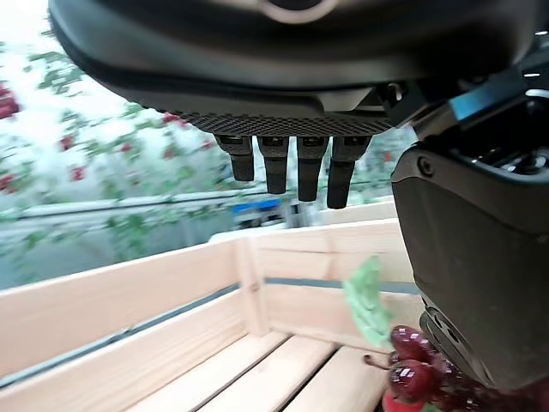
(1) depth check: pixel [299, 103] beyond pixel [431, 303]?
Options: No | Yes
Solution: No
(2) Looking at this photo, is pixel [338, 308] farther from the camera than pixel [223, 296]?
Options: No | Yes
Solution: No
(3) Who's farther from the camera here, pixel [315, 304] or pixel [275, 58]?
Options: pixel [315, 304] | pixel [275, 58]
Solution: pixel [315, 304]
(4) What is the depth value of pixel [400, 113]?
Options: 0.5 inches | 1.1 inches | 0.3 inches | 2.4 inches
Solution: 2.4 inches
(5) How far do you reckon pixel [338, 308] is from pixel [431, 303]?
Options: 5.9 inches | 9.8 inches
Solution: 9.8 inches
